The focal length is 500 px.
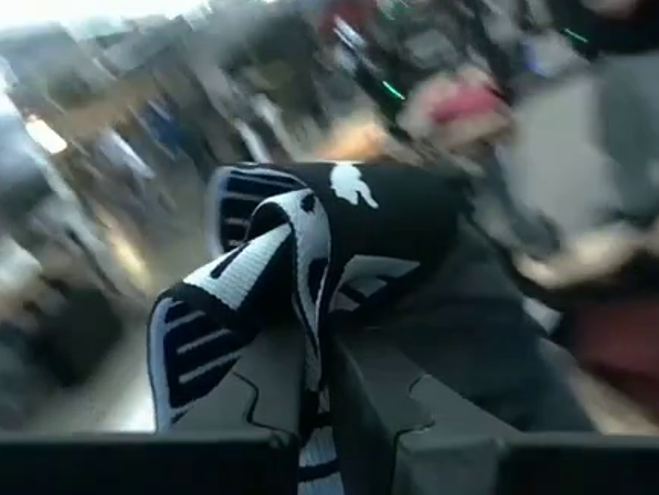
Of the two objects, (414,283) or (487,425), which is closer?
(487,425)

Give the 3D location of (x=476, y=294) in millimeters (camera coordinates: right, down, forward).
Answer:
(37, 12, 133)

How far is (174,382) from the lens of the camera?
0.321 ft

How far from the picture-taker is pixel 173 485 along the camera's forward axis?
3.4 cm

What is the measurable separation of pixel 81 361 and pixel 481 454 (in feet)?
13.063

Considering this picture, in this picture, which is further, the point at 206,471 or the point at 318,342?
the point at 318,342

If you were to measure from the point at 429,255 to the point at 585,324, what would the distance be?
0.582 meters

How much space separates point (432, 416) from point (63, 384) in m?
3.937

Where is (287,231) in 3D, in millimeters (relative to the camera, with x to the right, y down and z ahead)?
(-9, -3, 102)

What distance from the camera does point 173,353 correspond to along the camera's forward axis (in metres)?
0.098

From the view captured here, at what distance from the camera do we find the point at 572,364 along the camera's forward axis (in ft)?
2.090

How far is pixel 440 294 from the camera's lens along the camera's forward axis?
0.425 feet

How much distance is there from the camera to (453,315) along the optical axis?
5.06 inches

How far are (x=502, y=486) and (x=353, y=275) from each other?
0.074m

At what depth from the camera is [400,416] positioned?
0.210 feet

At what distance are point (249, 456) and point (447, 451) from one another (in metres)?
0.024

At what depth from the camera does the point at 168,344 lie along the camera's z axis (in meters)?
0.097

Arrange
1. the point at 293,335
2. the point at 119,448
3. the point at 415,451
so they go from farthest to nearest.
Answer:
1. the point at 293,335
2. the point at 415,451
3. the point at 119,448

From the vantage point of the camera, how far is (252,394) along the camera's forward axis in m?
0.066

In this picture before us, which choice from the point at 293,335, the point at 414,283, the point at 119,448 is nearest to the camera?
the point at 119,448

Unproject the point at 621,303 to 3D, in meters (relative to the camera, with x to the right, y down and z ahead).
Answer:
(0.336, 0.065, 0.613)

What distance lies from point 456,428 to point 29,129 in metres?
4.589

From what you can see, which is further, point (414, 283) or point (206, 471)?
point (414, 283)
